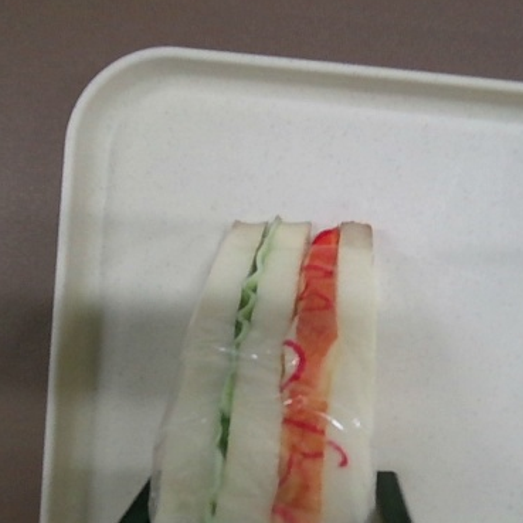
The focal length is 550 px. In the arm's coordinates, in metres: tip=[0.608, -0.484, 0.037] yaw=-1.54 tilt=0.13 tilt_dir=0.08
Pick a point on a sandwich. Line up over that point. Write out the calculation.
Sandwich: pixel (272, 438)
Where the gripper would land: (277, 493)
Gap right in the image ≈ 0.003 m
Gap up in the image ≈ 0.027 m
Image right, in the arm's axes = (cos(yaw), sin(yaw)) = (cos(-1.54), sin(-1.54)) = (0.031, -1.000)
Image up, in the arm's axes = (-sin(yaw), cos(yaw)) = (1.000, 0.031)
Move = gap right × image right + gap up × image up = 0.003 × (0.031, -1.000) + 0.027 × (1.000, 0.031) = (0.027, -0.002) m
Goal = tip + move = (0.608, -0.484) + (0.027, -0.002) = (0.635, -0.486) m
Distance to move = √(0.027² + (-0.002)²) = 0.027 m
Lined up to begin with (within 0.02 m)? 0.027 ≥ 0.02, so no
